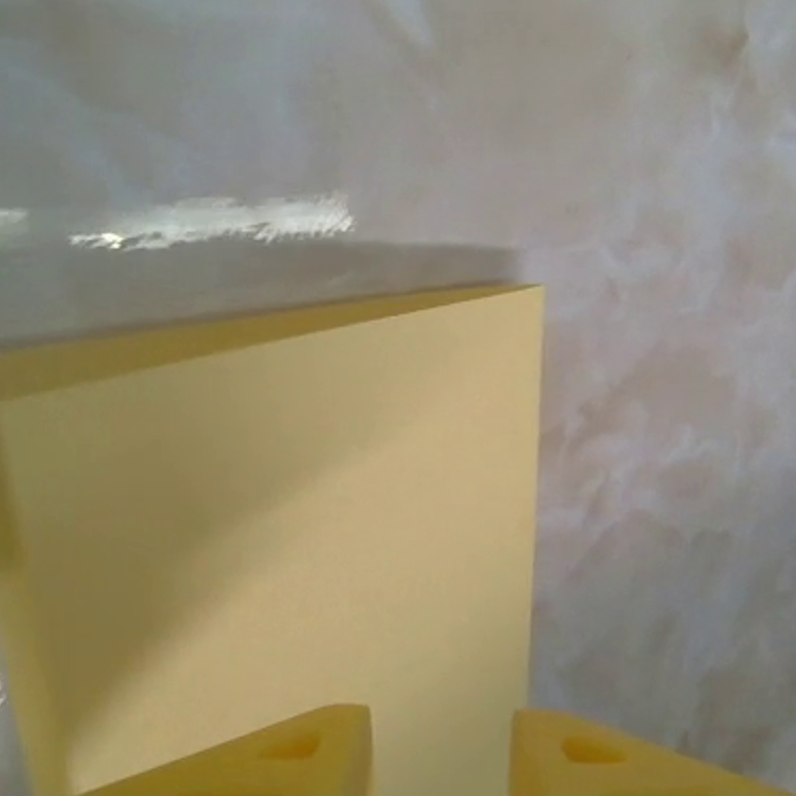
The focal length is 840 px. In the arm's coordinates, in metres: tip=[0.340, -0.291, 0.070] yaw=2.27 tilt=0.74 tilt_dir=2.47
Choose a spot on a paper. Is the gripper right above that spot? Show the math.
Paper: at (253, 521)
Where the gripper would land: (281, 626)
Gap right in the image ≈ -0.003 m
Gap up in the image ≈ 0.018 m
Image right, in the arm's axes = (cos(yaw), sin(yaw)) = (cos(2.27), sin(2.27)) = (-0.644, 0.765)
Image up, in the arm's axes = (-sin(yaw), cos(yaw)) = (-0.765, -0.644)
Move = gap right * image right + gap up * image up = -0.003 * (-0.644, 0.765) + 0.018 * (-0.765, -0.644) = (-0.012, -0.014) m
New position = tip + move = (0.340, -0.291) + (-0.012, -0.014) = (0.328, -0.305) m
Distance to move = sqrt((-0.012)^2 + (-0.014)^2) = 0.018 m
Lined up (within 0.02 m)? 0.018 < 0.02, so yes
